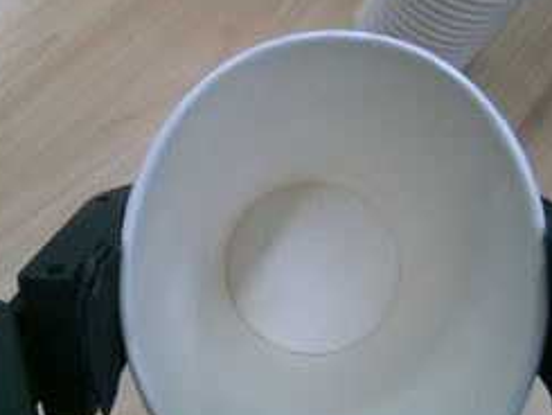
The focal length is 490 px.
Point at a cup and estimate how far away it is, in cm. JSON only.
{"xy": [327, 265], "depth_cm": 13.4}
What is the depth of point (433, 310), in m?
0.105
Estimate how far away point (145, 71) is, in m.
0.257
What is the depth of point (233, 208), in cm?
12.7
